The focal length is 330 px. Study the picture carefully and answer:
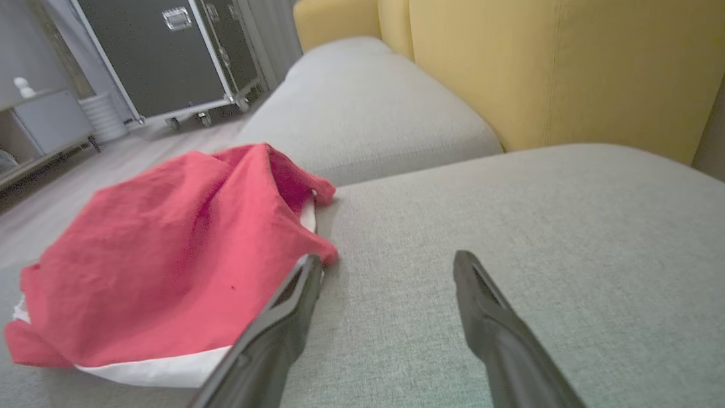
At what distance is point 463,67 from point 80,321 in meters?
0.815

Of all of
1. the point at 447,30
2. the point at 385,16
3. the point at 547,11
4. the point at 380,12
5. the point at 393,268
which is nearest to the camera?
the point at 393,268

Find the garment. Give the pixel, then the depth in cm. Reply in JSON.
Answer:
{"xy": [163, 250], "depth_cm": 20.2}

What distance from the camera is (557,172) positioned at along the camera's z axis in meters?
0.340

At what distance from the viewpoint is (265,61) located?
3.343 metres

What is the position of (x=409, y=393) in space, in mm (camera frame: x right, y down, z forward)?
(24, 99, 161)

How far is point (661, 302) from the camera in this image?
17.8cm

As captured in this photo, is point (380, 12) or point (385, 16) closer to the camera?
point (385, 16)

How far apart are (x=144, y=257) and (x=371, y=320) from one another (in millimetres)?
141

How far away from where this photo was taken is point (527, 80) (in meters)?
0.509

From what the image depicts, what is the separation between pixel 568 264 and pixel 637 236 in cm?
6.6

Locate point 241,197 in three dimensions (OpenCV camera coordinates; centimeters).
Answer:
(-8.5, -0.4, 23.9)

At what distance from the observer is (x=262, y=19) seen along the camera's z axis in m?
3.195

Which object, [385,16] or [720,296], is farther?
[385,16]

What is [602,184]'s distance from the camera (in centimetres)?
30.5

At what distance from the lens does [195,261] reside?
21.1cm

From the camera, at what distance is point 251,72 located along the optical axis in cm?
298.3

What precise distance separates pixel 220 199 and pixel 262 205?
3.7 cm
